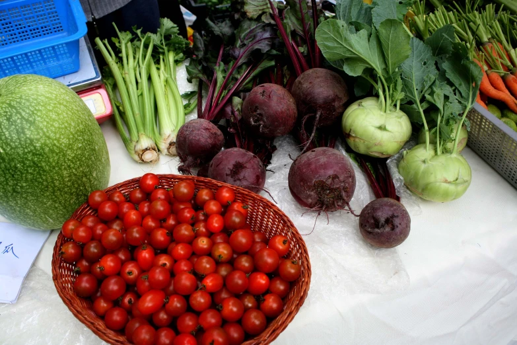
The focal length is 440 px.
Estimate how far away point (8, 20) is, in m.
0.772
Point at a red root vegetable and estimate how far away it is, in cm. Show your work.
Location: (320, 97)
Edge pixels: (306, 148), (319, 68)
Apparent size = √((319 - 306)² + (148 - 68)²) = 81 px
Actual size ≈ 13.5 cm
Distance = focal length × actual size / apparent size = 440 × 13.5 / 81 = 73.3 cm
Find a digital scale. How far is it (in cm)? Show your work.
Location: (89, 83)
Edge pixels: (79, 40), (102, 122)
Apparent size = √((102 - 79)² + (122 - 40)²) = 85 px
Actual size ≈ 15.9 cm
Distance = focal length × actual size / apparent size = 440 × 15.9 / 85 = 82.3 cm
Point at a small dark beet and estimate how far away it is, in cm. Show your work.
Location: (322, 180)
Edge pixels: (289, 170), (354, 188)
Apparent size = √((354 - 289)² + (188 - 170)²) = 67 px
Actual size ≈ 10.0 cm
Distance = focal length × actual size / apparent size = 440 × 10.0 / 67 = 65.7 cm
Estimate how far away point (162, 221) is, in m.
0.608
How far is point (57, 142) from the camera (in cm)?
57.6
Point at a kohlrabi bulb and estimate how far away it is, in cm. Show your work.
Location: (435, 174)
Edge pixels: (399, 163), (469, 184)
Apparent size = √((469 - 399)² + (184 - 163)²) = 73 px
Actual size ≈ 11.4 cm
Distance = focal length × actual size / apparent size = 440 × 11.4 / 73 = 68.7 cm
